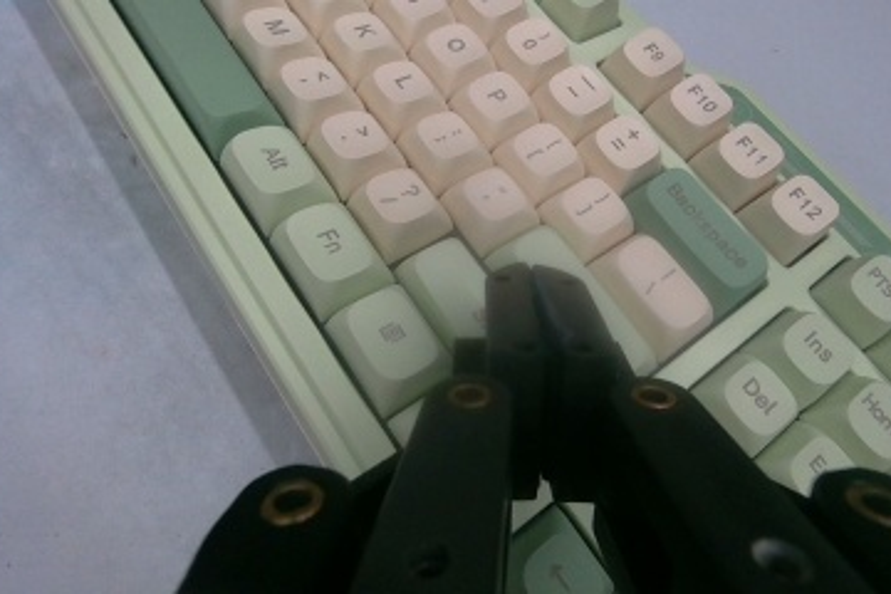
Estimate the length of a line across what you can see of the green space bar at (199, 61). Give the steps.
Physical size ≈ 1.7 cm
Opposite edges: (166, 83), (229, 43)
Size in pixels = √((229 − 166)² + (83 − 43)²) = 75 px
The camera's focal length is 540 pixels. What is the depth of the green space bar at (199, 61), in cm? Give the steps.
Distance = focal length × physical size / size in pixels = 540 × 1.7 / 75 = 12.2 cm
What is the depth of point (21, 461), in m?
0.10
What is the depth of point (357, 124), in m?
0.12
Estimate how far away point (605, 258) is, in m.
0.12
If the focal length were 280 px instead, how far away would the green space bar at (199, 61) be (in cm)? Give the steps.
Distance = focal length × physical size / size in pixels = 280 × 1.7 / 75 = 6.3 cm
